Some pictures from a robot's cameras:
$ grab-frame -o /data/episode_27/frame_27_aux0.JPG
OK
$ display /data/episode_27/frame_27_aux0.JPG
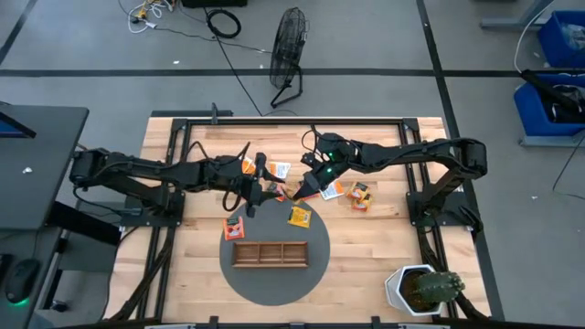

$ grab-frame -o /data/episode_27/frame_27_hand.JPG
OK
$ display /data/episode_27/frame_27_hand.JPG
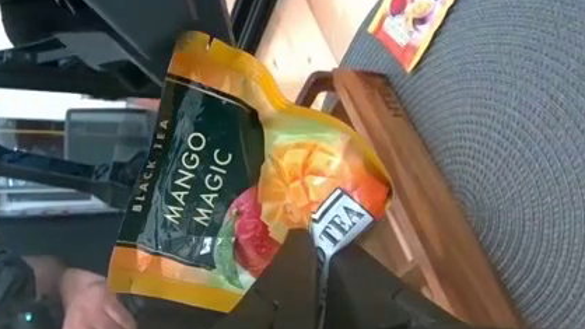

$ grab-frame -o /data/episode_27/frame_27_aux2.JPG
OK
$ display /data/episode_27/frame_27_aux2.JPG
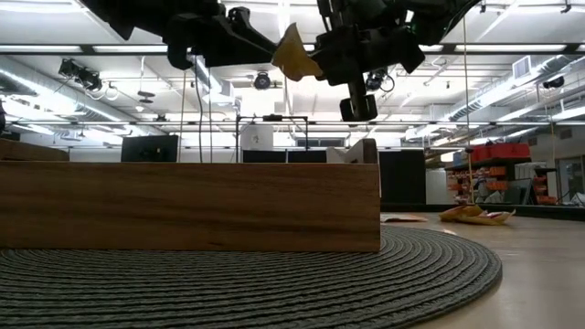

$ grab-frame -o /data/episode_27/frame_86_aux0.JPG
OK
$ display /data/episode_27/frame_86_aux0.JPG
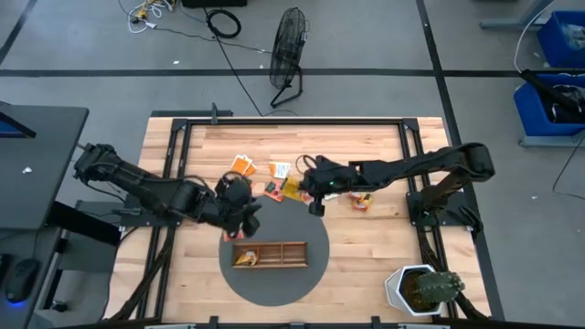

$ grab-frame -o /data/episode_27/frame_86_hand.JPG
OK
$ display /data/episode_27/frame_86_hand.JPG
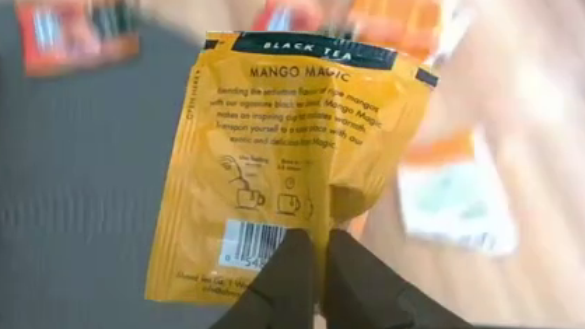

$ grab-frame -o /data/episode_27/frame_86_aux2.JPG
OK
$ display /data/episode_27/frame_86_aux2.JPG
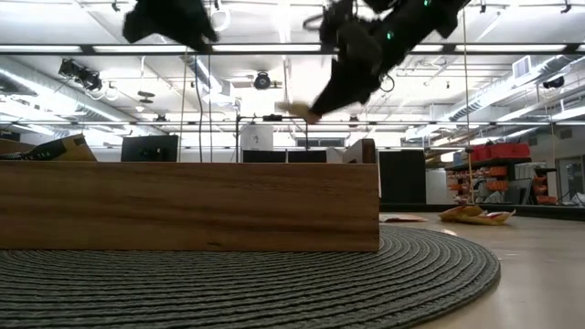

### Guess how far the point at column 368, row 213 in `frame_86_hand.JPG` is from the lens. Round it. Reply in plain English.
In camera coordinates, the point at column 368, row 213 in `frame_86_hand.JPG` has a depth of 28 cm.

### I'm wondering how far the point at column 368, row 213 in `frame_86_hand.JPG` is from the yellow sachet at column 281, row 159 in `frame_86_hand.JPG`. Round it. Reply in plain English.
Measured point to point, the yellow sachet at column 281, row 159 in `frame_86_hand.JPG` and the point at column 368, row 213 in `frame_86_hand.JPG` are 17 cm apart.

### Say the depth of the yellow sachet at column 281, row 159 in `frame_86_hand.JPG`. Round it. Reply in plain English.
Measured from the camera, the yellow sachet at column 281, row 159 in `frame_86_hand.JPG` is 11 cm away.

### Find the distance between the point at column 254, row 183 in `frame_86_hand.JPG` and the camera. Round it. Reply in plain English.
The estimated depth of the point at column 254, row 183 in `frame_86_hand.JPG` from the camera is 11 cm.

